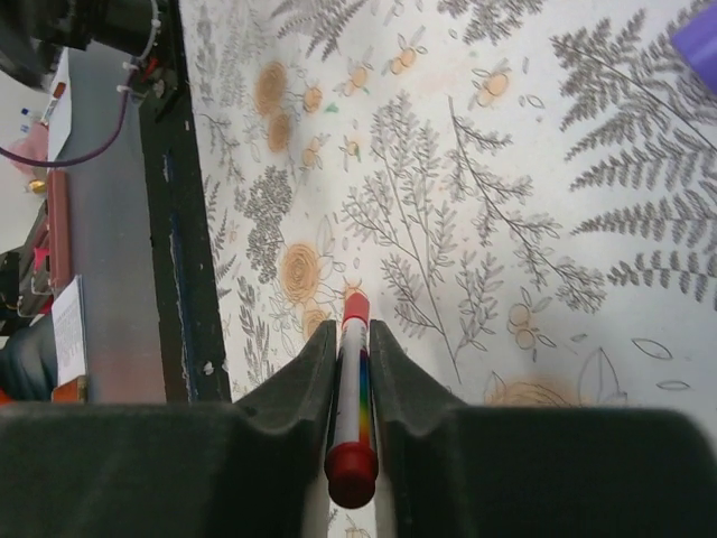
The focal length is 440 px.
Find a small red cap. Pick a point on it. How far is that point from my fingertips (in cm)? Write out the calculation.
Where the fingertips would meet: pixel (354, 330), depth: about 14.9 cm
Small red cap: pixel (352, 462), depth: about 8.1 cm
Ahead = object depth - fingertip depth = 8.1 - 14.9 = -6.8 cm
Right of the fingertips: about 0.0 cm
Down from the fingertips: about 1.5 cm
Straight-line distance = sqrt(ahead^2 + right^2 + down^2) = sqrt((-6.8)^2 + 0.0^2 + 1.5^2) = 7.0 cm
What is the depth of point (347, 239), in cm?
26.2
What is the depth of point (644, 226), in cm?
15.6
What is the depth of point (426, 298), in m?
0.221
